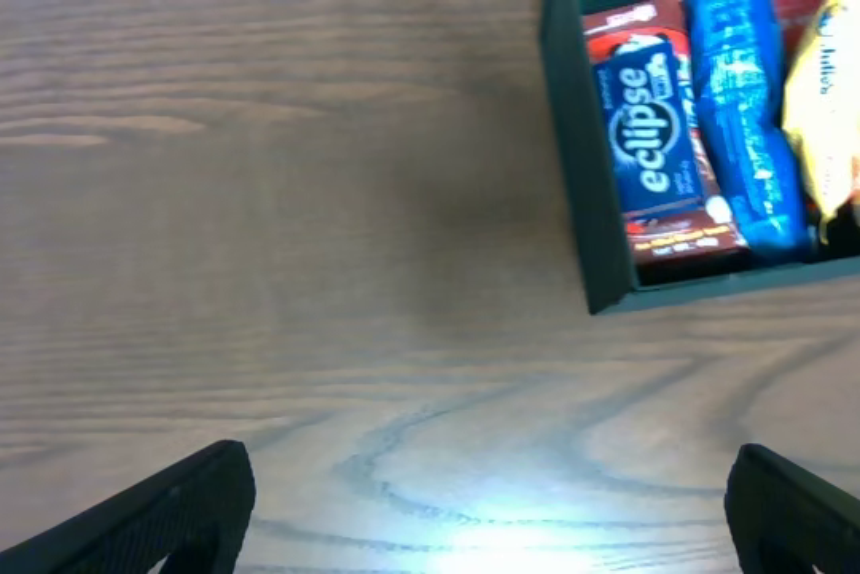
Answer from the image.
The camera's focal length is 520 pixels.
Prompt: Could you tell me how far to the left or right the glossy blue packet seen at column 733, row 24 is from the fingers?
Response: right by 12.3 cm

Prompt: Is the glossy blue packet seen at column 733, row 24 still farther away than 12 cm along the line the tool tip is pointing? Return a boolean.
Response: true

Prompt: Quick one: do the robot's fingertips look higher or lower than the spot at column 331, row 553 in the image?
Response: higher

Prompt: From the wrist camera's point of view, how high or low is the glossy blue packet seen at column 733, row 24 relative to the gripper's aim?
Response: up by 7.7 cm

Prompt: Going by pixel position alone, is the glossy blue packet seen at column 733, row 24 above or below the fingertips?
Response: above

